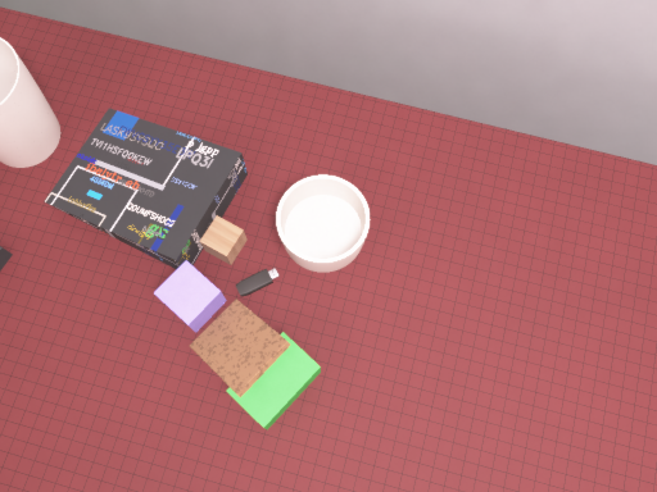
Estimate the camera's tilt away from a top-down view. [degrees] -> 18°
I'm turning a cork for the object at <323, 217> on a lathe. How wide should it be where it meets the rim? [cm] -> 7.2 centimetres
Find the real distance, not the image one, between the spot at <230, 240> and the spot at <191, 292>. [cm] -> 5.5 centimetres
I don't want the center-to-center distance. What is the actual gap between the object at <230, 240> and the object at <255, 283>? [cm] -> 1.9 centimetres
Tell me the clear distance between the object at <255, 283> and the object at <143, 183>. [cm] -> 4.3 centimetres
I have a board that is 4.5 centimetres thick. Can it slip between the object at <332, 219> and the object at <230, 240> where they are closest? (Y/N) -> N
